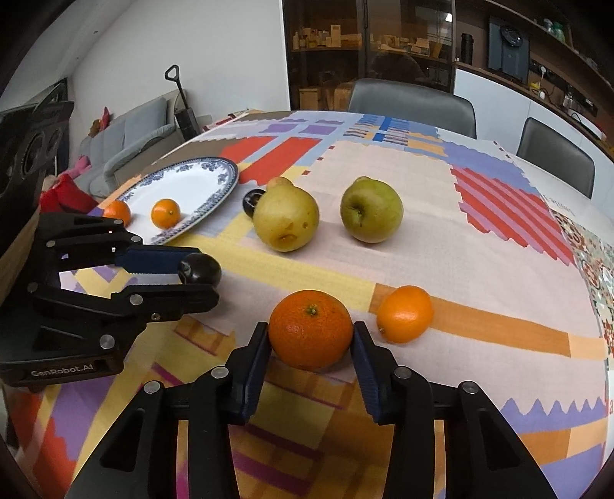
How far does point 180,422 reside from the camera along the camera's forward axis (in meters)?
0.10

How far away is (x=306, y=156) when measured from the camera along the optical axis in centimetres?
31.3

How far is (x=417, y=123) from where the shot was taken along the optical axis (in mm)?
475

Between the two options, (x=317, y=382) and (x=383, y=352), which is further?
(x=317, y=382)

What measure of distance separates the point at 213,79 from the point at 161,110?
0.60 m

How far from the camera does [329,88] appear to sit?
41.60 inches

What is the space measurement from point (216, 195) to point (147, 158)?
1.86 metres

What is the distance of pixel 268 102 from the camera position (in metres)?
1.40

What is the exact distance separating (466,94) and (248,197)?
108.5 cm

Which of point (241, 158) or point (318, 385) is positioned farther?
point (241, 158)

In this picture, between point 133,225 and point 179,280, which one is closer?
point 179,280

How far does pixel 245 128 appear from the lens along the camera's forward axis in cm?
46.8

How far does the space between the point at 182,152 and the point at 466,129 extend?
709 millimetres

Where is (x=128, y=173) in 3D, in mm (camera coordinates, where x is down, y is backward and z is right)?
(-692, -1299, -1379)

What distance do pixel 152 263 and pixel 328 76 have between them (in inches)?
54.18

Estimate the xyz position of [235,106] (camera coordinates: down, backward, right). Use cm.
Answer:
(-123.4, -148.0, -58.9)

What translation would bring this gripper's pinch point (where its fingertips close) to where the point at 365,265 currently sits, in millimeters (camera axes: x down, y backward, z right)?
(-36, -41, 39)

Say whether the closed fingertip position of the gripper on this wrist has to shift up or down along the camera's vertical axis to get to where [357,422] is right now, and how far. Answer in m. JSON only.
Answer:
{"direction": "down", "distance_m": 0.044}

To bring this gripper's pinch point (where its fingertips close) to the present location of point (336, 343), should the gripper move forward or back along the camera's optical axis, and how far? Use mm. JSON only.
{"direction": "back", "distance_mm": 30}

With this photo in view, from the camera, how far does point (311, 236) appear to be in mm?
169

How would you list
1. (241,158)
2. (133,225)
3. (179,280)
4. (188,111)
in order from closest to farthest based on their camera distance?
(179,280) < (133,225) < (241,158) < (188,111)

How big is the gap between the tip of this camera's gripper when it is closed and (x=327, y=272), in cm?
5.0

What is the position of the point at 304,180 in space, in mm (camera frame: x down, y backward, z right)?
(-97, -260, -7)

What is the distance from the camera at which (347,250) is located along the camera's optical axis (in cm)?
18.1

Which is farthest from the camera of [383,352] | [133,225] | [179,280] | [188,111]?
[188,111]

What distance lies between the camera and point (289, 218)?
15.2 centimetres

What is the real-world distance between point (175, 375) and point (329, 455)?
10.0 centimetres
